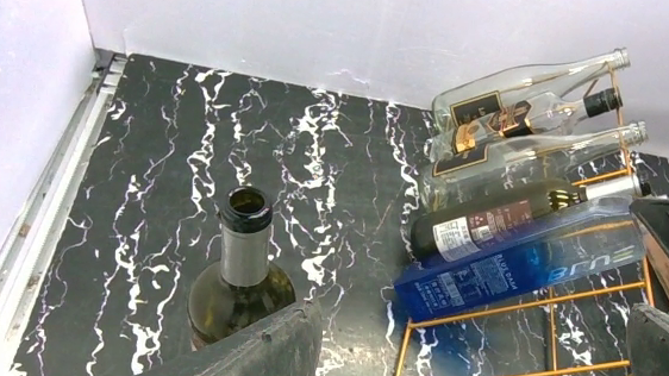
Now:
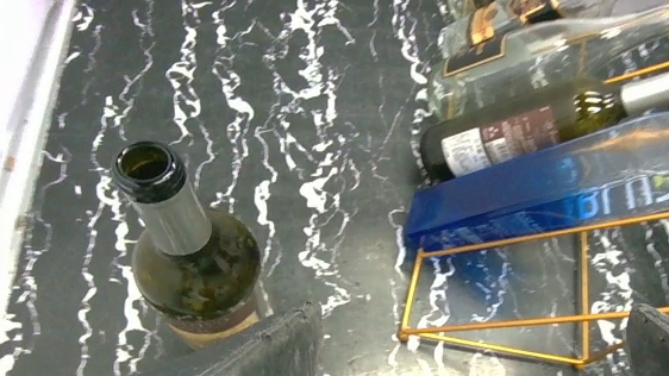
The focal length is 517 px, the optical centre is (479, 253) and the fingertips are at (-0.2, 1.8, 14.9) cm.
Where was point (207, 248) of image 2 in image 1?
[262, 284]
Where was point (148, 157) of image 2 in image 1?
[246, 200]
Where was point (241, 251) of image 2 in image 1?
[282, 293]
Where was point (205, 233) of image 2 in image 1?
[264, 271]
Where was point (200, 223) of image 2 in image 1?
[264, 261]
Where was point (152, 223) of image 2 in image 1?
[232, 253]
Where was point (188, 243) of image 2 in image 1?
[252, 276]
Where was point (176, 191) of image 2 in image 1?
[262, 228]
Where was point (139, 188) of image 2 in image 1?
[239, 219]
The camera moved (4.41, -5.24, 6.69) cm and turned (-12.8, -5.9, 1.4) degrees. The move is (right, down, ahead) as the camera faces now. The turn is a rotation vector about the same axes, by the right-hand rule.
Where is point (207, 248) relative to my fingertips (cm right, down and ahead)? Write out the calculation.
Match in image 1: (262, 284)
Lens distortion: small
Corrected for the turn = (262, 284) rotated by (12.8, 5.9, -1.4) degrees = (320, 173)
Shift in x = 320 - 207 = 113 px
Pixels from centre = 320 - 479 = -159 px
Depth = (focal length * move right - pixels from centre * move ahead) / shift = (517 * 4.41 - (-159) * 6.69) / 113 = (2279.97 - (-1063.71)) / 113 = 3343.68 / 113 = 29.6 cm
Right of the camera = (x - centre x) * depth / focal length = (207 - 479) * 29.6 / 517 = -15.6 cm
Down from the camera = (y - centre y) * depth / focal length = (248 - 253) * 29.6 / 517 = -0.3 cm
From the fingertips = (right, down, depth) - fingertips = (-15.6, -0.3, 29.6) - (-0.2, 1.8, 14.9) = (-15.4, -2.1, 14.7) cm
Between the fingers? no
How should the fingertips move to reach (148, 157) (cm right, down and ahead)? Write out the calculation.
Match in image 1: (246, 200)
Lens distortion: small
Corrected for the turn = (246, 200) rotated by (12.8, 5.9, -1.4) degrees = (296, 88)
Shift in x = 296 - 148 = 148 px
Pixels from centre = 296 - 479 = -183 px
Depth = (focal length * move right - pixels from centre * move ahead) / shift = (517 * 4.41 - (-183) * 6.69) / 148 = (2279.97 - (-1224.27)) / 148 = 3504.24 / 148 = 23.7 cm
Right of the camera ≈ -15.5 cm
Down from the camera ≈ -4.5 cm
From the fingertips = (right, down, depth) - fingertips = (-15.5, -4.5, 23.7) - (-0.2, 1.8, 14.9) = (-15.3, -6.3, 8.8) cm
Between the fingers? no
